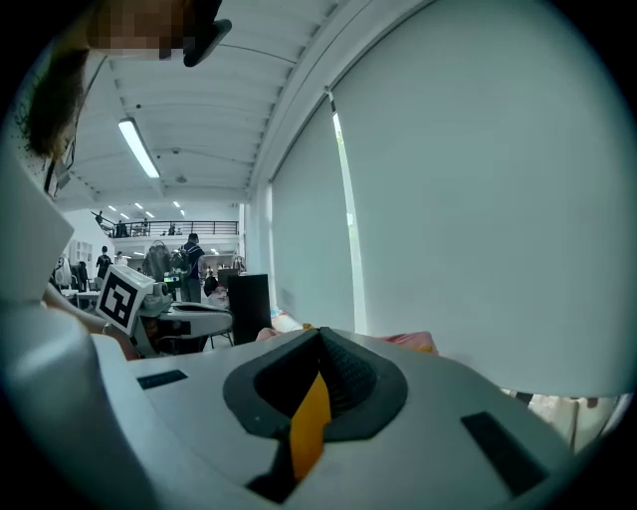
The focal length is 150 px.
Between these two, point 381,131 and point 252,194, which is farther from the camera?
point 252,194

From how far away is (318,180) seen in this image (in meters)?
1.10

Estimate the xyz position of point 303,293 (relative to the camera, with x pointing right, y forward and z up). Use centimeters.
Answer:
(-15.9, 138.0, -36.9)

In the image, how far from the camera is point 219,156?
1819 mm

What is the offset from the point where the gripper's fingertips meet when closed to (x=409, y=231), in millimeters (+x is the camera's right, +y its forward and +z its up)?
(377, 462, 145)

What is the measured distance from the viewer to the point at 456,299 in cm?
41.1

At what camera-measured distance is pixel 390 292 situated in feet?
2.16

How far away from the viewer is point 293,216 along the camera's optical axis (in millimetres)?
1507

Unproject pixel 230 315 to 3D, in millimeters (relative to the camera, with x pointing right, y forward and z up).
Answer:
(-119, 175, -81)

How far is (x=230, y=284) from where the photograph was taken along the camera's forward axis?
48.13 inches

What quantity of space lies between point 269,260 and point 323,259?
1320mm

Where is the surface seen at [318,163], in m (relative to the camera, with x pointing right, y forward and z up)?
(-0.009, 1.079, 0.705)

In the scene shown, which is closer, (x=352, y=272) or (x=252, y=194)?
(x=352, y=272)

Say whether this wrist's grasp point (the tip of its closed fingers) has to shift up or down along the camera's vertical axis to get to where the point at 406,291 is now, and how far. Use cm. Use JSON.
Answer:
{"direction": "down", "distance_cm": 10.8}

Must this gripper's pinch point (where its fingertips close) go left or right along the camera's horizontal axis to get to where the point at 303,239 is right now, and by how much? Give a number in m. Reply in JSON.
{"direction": "left", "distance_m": 0.145}

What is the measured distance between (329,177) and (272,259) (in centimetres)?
152.1

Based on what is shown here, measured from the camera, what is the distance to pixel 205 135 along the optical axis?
1356mm

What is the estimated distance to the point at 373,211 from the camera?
0.72 meters

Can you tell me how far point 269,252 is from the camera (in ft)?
7.07

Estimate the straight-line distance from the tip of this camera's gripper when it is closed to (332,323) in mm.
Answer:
1009

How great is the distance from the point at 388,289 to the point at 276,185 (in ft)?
6.45

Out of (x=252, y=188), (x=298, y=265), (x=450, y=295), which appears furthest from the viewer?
(x=252, y=188)

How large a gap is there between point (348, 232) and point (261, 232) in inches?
65.30

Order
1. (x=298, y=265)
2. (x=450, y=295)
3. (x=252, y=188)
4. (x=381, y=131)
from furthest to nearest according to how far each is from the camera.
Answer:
(x=252, y=188)
(x=298, y=265)
(x=381, y=131)
(x=450, y=295)

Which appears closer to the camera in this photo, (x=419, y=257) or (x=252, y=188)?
(x=419, y=257)

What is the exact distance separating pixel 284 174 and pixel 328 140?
35.85 inches

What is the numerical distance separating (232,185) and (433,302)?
3516 millimetres
